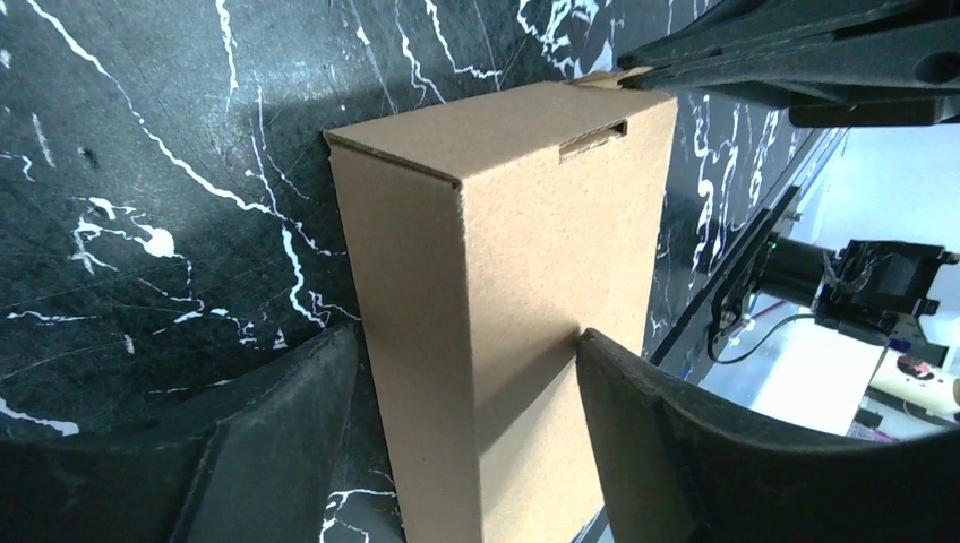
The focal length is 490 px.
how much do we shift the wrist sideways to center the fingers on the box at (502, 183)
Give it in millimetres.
To line the gripper up with the box at (502, 183), it needs to move 9 mm to the right.
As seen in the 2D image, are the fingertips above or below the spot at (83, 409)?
The fingertips appear above the spot at (83, 409) in the 2D image.
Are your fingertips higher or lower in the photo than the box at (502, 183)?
The fingertips are lower in the photo.
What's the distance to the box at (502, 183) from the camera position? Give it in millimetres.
Measured from the camera, the box at (502, 183) is 101 mm away.
